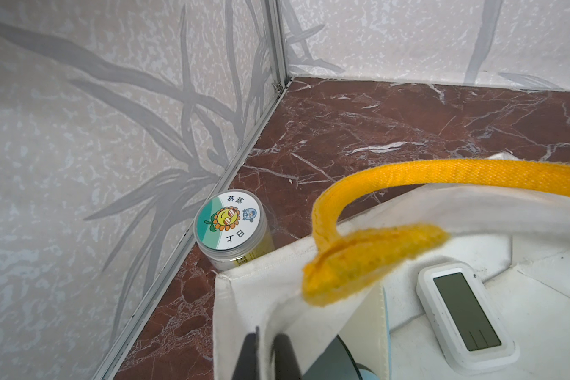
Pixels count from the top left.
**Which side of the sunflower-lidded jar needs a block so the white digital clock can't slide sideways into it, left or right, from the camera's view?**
right

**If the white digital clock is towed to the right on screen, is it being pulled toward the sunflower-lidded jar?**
no

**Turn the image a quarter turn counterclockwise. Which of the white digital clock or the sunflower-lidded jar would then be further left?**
the sunflower-lidded jar

